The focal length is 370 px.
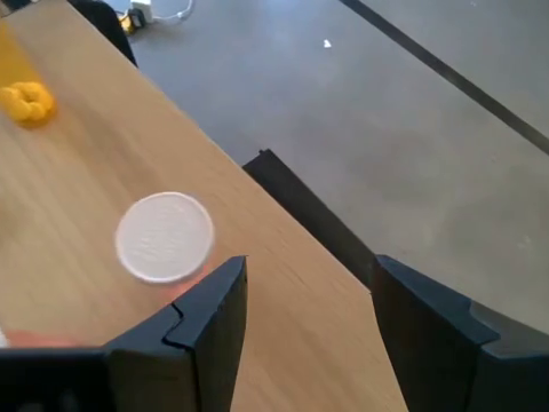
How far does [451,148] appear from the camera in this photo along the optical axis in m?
1.41

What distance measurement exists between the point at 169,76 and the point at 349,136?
2.391ft

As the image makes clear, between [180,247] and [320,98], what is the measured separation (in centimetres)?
143.3

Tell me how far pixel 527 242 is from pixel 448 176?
0.35 meters

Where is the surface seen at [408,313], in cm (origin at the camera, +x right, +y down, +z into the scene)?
(2.9, 2.3, 8.0)

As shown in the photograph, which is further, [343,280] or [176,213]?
[343,280]

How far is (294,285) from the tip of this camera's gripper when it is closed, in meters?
0.05

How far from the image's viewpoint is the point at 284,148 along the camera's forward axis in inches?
53.11

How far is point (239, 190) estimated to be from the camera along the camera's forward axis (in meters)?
0.17

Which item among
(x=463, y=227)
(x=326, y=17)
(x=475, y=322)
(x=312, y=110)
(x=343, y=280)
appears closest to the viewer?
(x=475, y=322)

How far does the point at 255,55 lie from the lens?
1.51 metres

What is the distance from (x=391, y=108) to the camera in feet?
4.79

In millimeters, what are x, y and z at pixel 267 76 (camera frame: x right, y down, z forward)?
(-29, -517, 1473)

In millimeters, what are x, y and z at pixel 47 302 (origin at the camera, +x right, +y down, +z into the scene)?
(-91, 39, 149)

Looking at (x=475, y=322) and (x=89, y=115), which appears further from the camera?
(x=89, y=115)

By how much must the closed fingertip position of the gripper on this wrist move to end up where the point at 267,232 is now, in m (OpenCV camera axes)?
(-0.015, -0.007, 0.058)

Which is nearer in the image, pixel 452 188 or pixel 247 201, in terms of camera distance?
pixel 247 201

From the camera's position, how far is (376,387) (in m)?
0.15

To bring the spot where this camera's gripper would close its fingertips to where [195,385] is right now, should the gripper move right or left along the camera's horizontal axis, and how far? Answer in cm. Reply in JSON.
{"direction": "left", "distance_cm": 2.5}

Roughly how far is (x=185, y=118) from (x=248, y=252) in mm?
76

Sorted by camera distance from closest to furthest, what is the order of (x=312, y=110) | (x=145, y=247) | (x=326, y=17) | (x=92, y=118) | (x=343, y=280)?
(x=145, y=247), (x=343, y=280), (x=92, y=118), (x=312, y=110), (x=326, y=17)

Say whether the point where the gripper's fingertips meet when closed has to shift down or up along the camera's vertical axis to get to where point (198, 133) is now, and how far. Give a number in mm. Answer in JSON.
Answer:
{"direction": "up", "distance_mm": 55}

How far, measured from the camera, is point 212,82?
4.709 ft

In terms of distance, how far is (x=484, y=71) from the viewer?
158.0 centimetres

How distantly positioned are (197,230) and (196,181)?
0.251 feet

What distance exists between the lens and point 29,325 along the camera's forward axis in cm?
14.5

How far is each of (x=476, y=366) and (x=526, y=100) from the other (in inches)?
73.37
